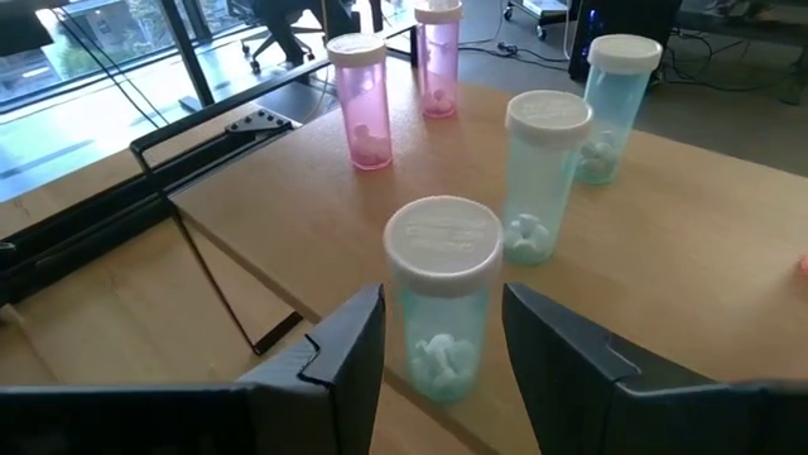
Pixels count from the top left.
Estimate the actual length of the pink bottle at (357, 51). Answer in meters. 0.065 m
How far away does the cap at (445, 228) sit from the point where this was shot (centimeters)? 9.9 cm
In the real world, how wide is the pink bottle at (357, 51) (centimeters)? 2.2 cm
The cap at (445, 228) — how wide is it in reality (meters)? 0.027 m
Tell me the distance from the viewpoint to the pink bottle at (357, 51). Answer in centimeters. 17.5 cm
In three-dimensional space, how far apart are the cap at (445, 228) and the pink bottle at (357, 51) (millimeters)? 112 mm
